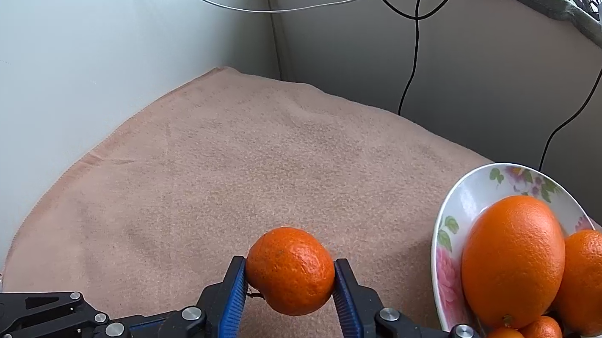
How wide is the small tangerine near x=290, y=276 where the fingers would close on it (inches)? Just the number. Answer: 1.5
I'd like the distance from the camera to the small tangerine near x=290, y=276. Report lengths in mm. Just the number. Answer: 96
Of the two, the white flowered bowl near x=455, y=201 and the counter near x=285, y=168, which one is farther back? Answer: counter
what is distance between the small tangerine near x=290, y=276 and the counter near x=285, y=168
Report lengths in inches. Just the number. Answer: 5.0
